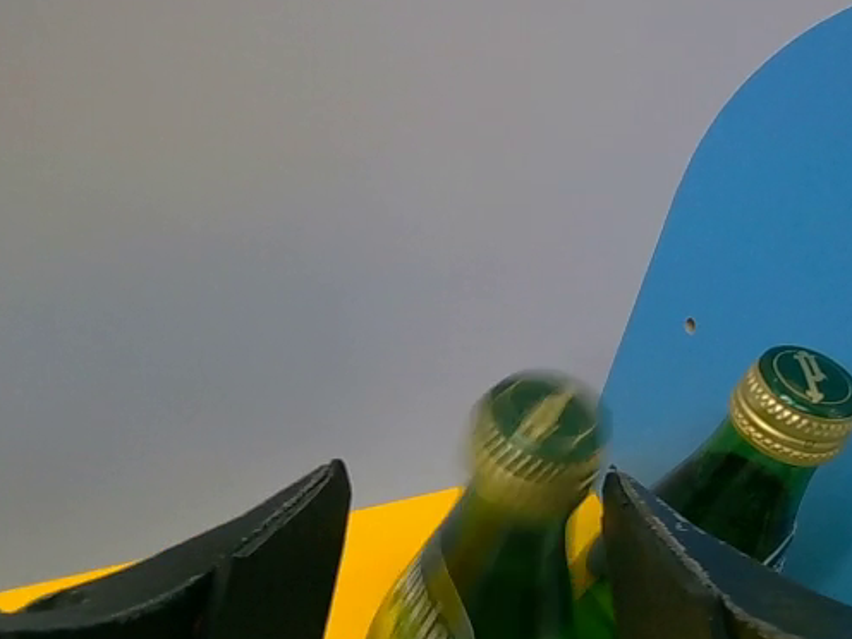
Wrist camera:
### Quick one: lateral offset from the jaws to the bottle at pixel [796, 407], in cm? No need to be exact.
right: 7

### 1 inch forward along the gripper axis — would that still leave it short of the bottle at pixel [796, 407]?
no

